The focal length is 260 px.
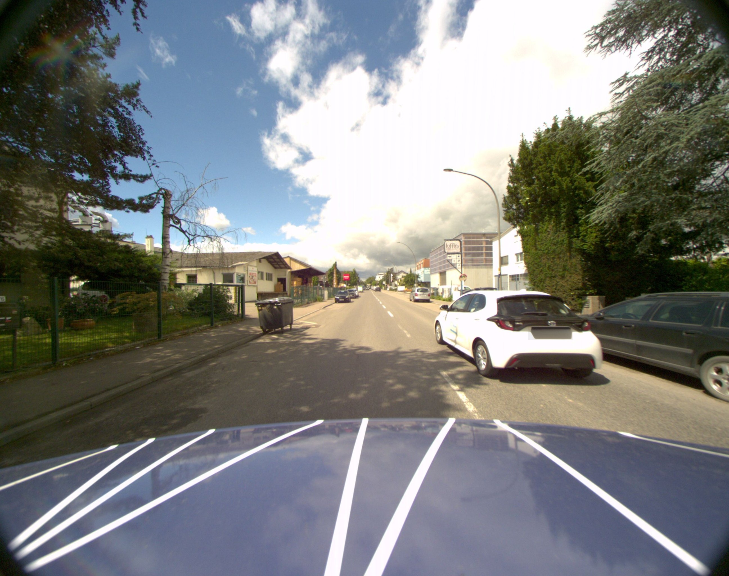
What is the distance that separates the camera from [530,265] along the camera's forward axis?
12895mm

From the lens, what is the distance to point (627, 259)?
8.95 m

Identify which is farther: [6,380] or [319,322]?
[319,322]

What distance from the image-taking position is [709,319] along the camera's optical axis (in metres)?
3.65

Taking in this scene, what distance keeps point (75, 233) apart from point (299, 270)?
41801mm

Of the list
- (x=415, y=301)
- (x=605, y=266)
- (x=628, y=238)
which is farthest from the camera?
(x=415, y=301)

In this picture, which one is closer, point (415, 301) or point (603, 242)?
point (603, 242)

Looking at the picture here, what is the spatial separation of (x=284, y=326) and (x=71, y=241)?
24.3 ft

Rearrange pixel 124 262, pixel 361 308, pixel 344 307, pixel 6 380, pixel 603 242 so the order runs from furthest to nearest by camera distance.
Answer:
pixel 344 307
pixel 361 308
pixel 124 262
pixel 603 242
pixel 6 380

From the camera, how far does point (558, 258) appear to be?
35.7 feet

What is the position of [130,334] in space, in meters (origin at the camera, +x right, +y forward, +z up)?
(-7.90, 8.60, -1.46)

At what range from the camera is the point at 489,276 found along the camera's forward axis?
51.0m

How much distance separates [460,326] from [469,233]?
5091 centimetres

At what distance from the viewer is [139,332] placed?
26.8 feet

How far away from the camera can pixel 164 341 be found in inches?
304

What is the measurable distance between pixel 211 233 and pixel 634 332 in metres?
13.6

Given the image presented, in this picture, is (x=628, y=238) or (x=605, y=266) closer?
(x=628, y=238)

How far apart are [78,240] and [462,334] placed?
40.5ft

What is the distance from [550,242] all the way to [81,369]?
15.6 m

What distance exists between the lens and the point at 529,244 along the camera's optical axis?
41.7ft

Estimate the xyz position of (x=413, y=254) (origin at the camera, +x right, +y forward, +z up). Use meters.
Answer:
(8.76, 46.76, 6.71)

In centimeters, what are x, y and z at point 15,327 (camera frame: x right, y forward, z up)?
(-610, 446, -64)

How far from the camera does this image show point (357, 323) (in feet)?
39.6
